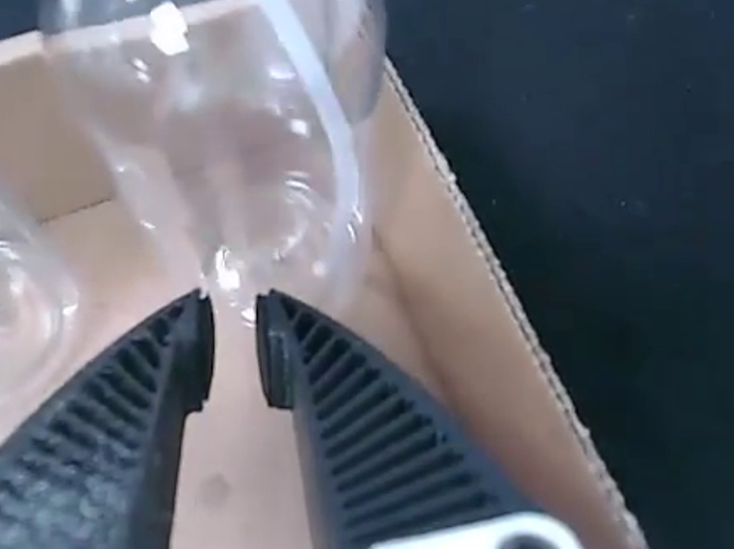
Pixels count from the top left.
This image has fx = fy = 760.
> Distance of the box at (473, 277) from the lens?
11.9 cm
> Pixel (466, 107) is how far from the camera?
18.2 cm
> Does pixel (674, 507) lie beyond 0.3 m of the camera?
no
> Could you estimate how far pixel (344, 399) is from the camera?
10.3 cm
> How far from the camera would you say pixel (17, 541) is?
7.6 cm
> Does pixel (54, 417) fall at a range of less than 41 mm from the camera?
no
